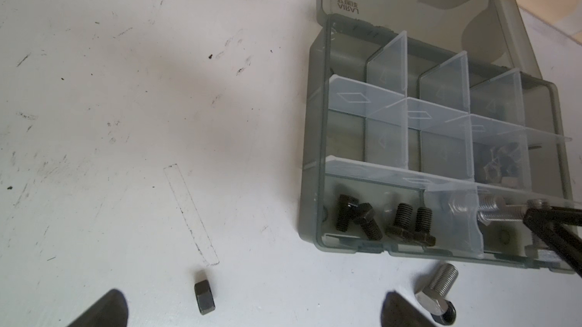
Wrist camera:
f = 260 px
fingertip distance (the translucent grey plastic organizer case @ (462, 88)) = 0.290 metres
